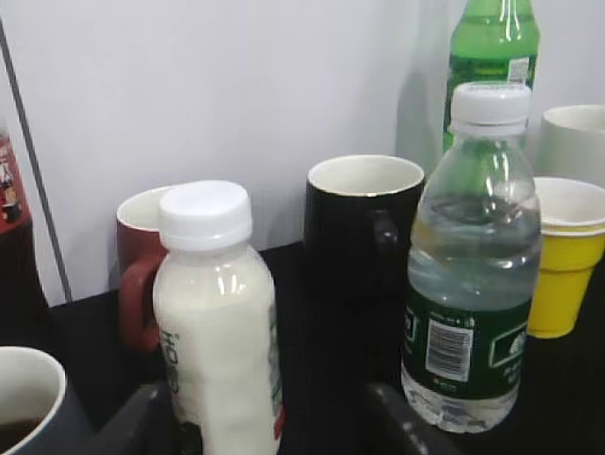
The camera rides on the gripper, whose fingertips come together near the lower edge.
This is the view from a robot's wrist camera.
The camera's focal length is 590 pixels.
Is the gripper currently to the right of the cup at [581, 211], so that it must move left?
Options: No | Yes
No
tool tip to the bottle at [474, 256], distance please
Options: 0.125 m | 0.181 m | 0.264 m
0.181 m
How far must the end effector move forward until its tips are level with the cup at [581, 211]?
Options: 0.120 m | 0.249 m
0.249 m
